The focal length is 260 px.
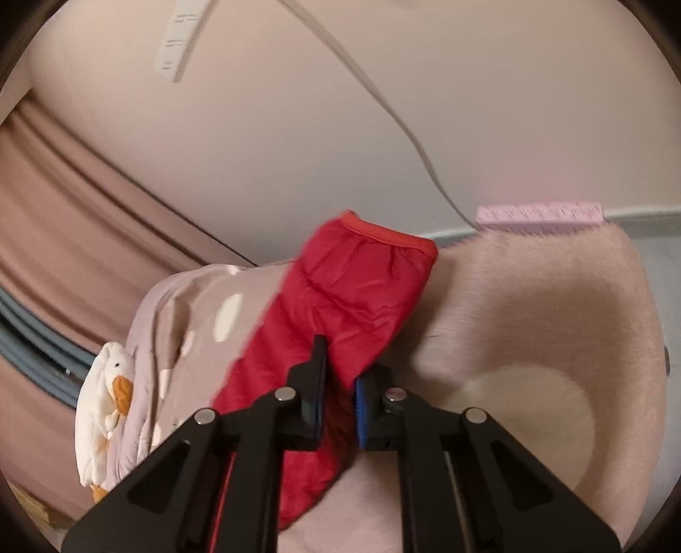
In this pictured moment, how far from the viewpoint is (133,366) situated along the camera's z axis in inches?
23.24

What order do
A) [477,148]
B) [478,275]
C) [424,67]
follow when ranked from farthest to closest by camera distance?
1. [477,148]
2. [424,67]
3. [478,275]

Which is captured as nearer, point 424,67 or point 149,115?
point 424,67

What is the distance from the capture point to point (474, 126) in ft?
1.13

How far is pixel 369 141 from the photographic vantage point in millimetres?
469

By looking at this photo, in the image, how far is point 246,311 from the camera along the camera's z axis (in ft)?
0.89

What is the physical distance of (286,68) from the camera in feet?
1.16

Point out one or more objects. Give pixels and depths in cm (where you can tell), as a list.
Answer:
- bedspread (532,297): 10.5 cm
- cuff band (382,235)
- duck plush (107,394)

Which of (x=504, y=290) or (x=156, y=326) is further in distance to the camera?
(x=156, y=326)

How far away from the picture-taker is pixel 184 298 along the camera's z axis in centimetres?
46.2

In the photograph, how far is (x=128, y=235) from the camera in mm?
980

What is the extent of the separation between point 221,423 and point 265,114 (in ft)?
1.93

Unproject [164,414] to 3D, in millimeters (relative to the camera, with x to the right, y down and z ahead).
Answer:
(-297, 229, 321)

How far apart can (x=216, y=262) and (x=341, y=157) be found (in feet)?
3.46

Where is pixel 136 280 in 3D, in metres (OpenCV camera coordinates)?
(-1.015, 0.013, 1.007)

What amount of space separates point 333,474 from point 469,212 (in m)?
0.58

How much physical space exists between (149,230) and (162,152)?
1.801ft

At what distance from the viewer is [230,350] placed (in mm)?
251
